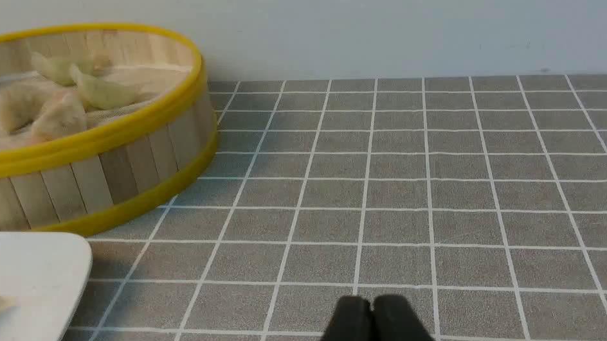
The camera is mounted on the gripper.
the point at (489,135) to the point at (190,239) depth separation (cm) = 8.2
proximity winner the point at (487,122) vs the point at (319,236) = point at (319,236)
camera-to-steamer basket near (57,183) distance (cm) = 34.9
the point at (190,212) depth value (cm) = 39.7
